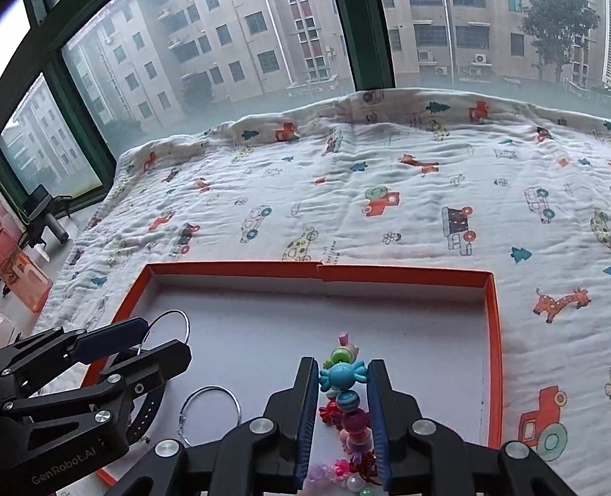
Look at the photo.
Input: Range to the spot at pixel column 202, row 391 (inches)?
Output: About 7.9 in
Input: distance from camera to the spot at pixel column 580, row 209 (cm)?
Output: About 21.1 cm
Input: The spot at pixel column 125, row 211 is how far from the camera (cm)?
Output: About 47.8 cm
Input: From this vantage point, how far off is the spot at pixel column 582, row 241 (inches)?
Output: About 7.4 in
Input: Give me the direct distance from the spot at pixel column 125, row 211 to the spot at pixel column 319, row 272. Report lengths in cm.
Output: About 42.9 cm
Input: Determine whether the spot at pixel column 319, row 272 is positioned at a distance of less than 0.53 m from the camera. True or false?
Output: True
